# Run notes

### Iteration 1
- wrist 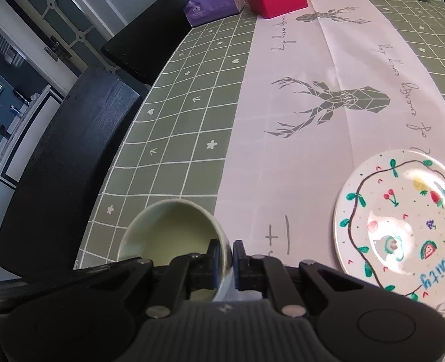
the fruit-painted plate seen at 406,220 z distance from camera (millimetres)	150
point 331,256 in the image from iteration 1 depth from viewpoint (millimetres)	172

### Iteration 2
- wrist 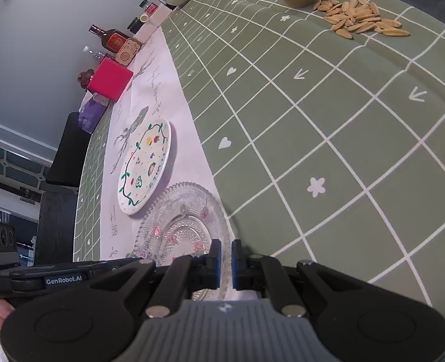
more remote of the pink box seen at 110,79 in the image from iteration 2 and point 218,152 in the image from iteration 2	pink box seen at 110,79 in the image from iteration 2

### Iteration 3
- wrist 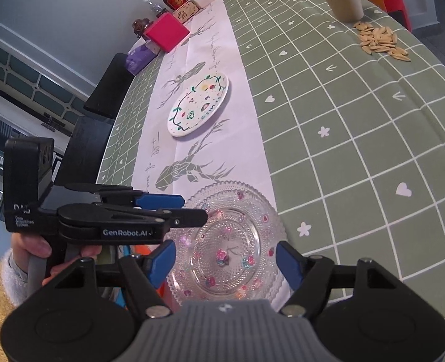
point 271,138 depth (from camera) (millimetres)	272
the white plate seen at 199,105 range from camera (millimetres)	404
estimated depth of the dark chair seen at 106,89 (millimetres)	833

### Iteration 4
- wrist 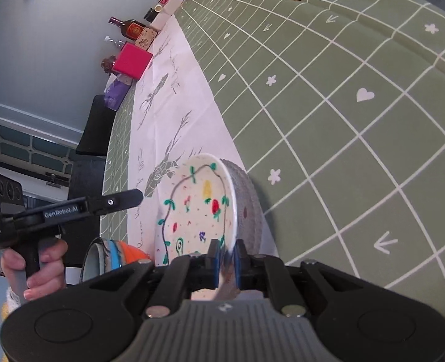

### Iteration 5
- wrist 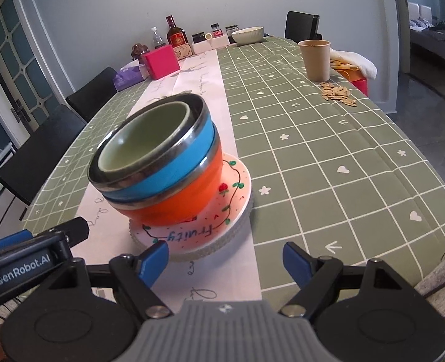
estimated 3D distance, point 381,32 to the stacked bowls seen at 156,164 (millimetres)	1626
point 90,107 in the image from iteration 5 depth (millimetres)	824
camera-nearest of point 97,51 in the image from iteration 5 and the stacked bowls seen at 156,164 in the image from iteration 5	stacked bowls seen at 156,164 in the image from iteration 5
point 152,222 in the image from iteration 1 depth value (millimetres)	165
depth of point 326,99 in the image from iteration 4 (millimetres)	168
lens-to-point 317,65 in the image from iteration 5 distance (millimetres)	428
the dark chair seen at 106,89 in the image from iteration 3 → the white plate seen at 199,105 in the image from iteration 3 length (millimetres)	666
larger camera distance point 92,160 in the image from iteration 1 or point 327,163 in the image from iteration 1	point 92,160 in the image from iteration 1
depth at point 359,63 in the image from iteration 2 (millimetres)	144
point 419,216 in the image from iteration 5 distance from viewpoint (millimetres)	174
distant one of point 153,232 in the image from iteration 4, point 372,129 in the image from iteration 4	point 153,232 in the image from iteration 4
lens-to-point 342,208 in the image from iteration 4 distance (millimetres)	138
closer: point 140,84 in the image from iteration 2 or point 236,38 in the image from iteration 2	point 236,38 in the image from iteration 2
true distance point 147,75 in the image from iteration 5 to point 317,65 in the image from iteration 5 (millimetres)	805
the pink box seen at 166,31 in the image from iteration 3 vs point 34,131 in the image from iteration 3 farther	point 34,131 in the image from iteration 3
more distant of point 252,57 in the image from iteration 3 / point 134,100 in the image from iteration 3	point 134,100 in the image from iteration 3
